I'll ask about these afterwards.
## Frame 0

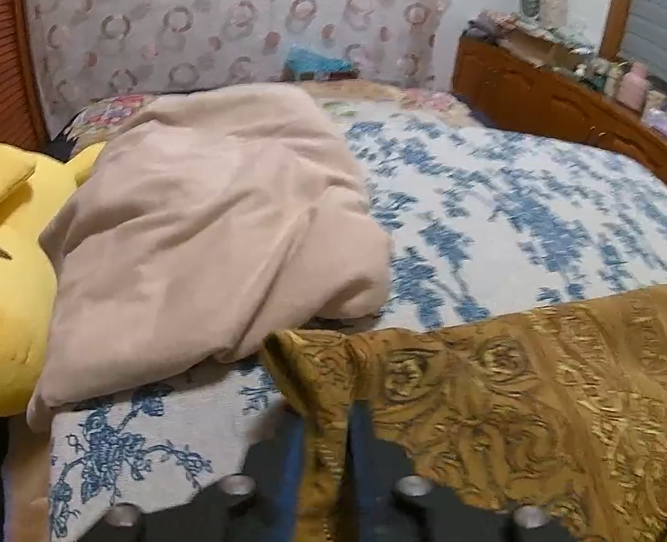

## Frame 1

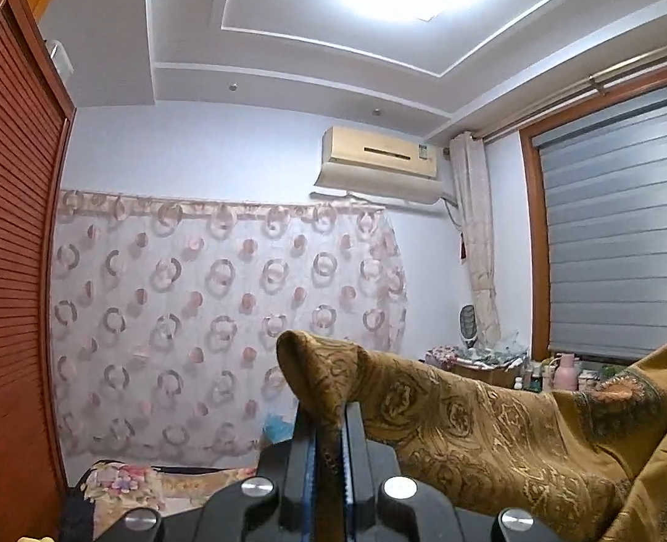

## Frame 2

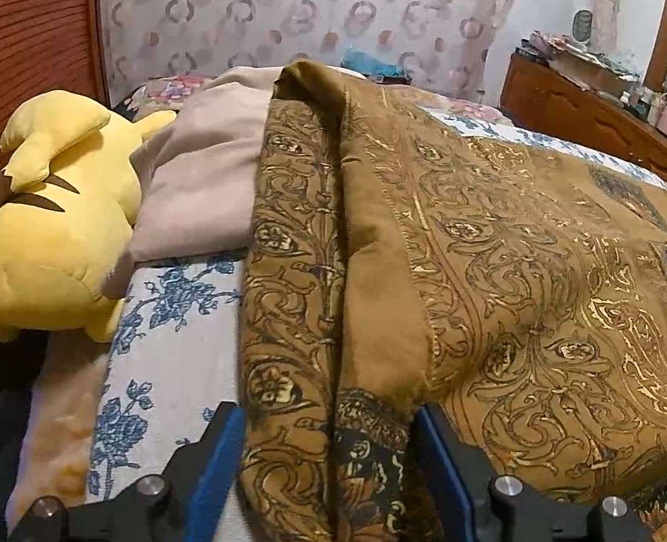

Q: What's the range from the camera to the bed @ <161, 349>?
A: approx. 0.138 metres
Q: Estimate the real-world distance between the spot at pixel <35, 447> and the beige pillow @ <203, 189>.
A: approx. 0.360 metres
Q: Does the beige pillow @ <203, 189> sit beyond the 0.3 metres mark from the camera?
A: no
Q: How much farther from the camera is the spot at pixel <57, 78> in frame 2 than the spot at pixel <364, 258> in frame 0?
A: 0.515 metres
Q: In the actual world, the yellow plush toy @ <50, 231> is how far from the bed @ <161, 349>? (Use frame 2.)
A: approx. 0.293 metres
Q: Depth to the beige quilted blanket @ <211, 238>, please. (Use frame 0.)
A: approx. 0.158 metres
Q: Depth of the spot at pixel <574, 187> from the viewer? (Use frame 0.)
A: approx. 0.304 metres
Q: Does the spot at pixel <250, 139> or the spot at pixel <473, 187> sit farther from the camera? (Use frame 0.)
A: the spot at pixel <473, 187>
